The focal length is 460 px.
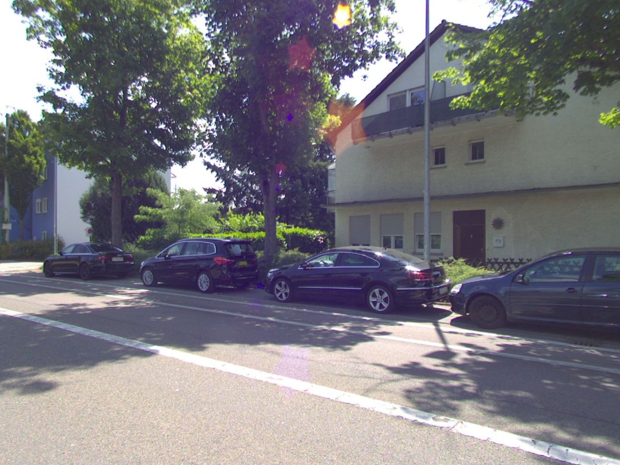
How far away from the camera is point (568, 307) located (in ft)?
26.7

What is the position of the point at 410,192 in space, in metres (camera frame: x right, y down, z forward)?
(4.38, -1.71, 21.05)

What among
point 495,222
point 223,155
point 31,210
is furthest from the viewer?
point 31,210

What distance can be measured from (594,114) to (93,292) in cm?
1704

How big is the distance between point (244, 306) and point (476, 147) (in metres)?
14.5

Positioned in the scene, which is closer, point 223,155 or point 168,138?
point 223,155

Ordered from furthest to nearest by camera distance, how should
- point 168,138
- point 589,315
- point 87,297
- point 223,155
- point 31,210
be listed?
1. point 31,210
2. point 168,138
3. point 223,155
4. point 87,297
5. point 589,315

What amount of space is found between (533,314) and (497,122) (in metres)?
11.6

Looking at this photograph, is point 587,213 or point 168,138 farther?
point 168,138

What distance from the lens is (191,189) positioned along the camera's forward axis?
2557 centimetres

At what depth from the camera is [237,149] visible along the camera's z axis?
588 inches

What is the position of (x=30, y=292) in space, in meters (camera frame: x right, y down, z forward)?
(-7.91, 1.67, 12.43)

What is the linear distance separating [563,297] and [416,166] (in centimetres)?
1330

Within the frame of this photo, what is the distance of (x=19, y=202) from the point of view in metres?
33.3

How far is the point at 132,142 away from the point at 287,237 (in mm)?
9828

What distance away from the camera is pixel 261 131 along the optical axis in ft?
47.6

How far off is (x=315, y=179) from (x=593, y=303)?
31997 mm

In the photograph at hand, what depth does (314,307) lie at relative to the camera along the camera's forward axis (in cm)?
1124

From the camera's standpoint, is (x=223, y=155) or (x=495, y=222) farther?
(x=495, y=222)

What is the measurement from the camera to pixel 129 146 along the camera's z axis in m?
23.7

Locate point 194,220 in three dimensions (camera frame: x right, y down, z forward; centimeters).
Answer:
(-673, -65, 2642)

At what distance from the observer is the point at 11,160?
31.7 m

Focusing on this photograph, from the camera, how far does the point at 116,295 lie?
12.6 m
